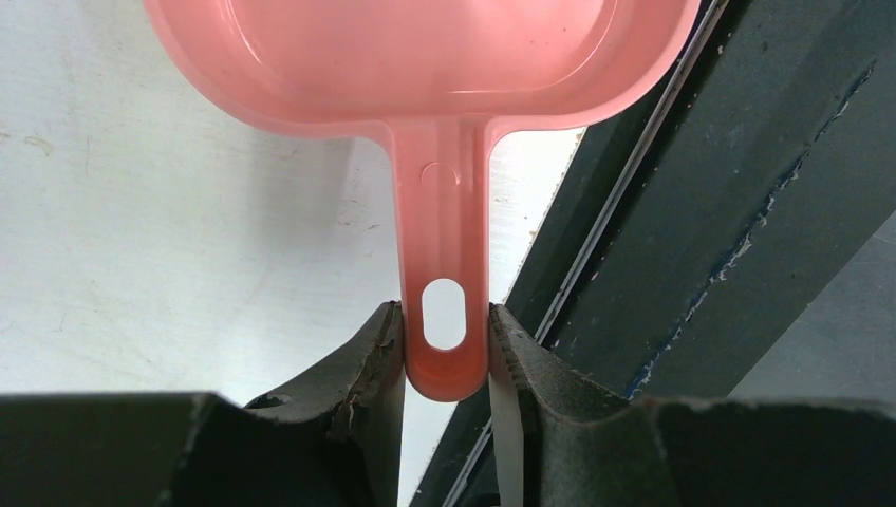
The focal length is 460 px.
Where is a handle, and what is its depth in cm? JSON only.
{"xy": [440, 147], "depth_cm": 11.5}
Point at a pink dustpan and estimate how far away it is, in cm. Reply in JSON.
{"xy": [427, 76], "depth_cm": 12.6}
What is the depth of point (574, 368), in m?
0.256
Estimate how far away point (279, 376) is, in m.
0.231
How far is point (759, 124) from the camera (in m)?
0.187
